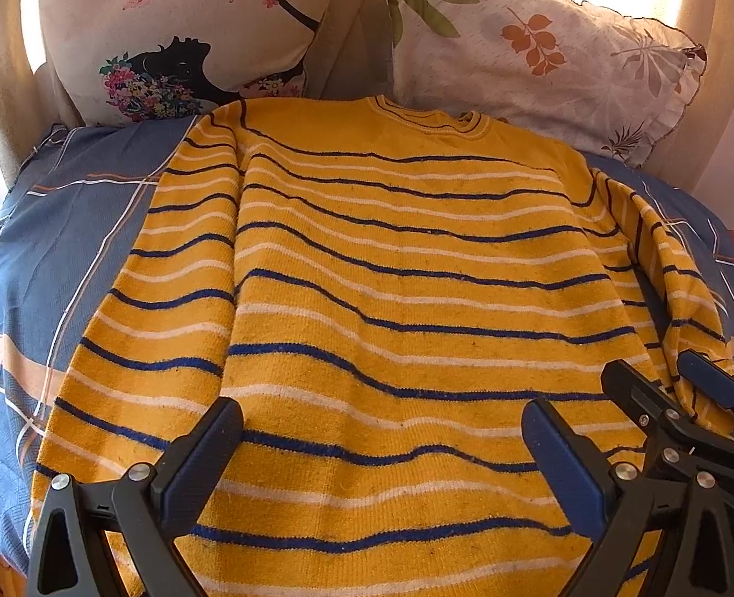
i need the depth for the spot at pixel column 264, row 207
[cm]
Approximately 20.5 cm

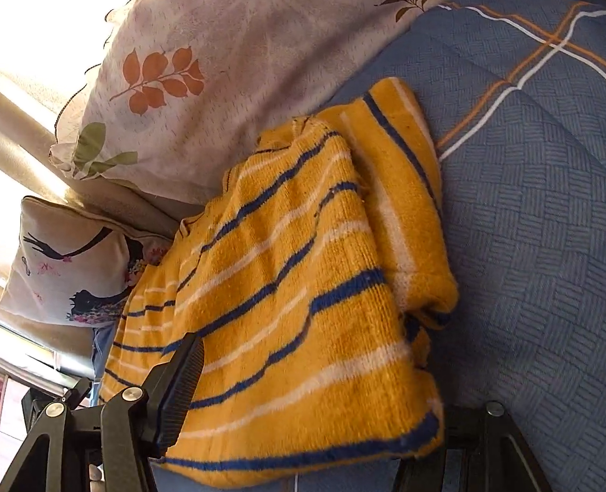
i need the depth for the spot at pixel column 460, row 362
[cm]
Approximately 8.4 cm

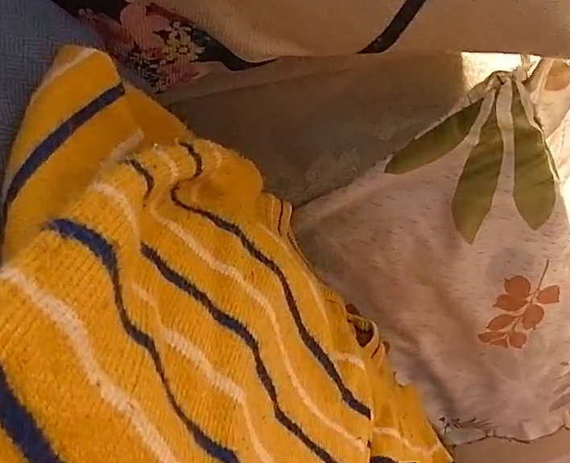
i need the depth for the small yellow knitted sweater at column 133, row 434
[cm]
Approximately 10.0 cm

